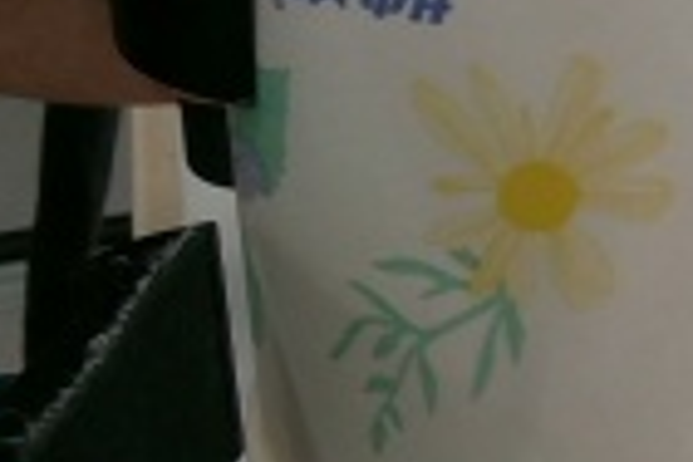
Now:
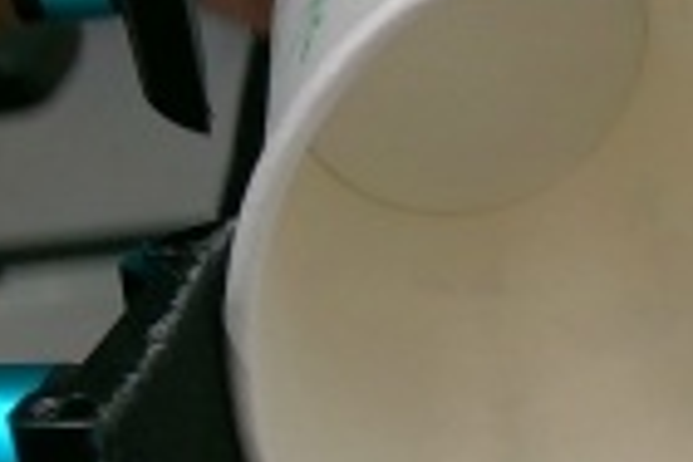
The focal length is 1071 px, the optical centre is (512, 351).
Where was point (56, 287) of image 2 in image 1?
out of view
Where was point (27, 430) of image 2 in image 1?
on the gripper
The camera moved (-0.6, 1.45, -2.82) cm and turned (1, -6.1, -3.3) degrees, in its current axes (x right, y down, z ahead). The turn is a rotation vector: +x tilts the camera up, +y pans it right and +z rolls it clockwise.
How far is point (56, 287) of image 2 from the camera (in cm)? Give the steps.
Match in image 1: out of view, so can't triangulate
Depth: about 152.1 cm
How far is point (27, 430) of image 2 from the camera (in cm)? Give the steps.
Match in image 1: it moves with the camera, so can't triangulate
Depth: about 7.0 cm
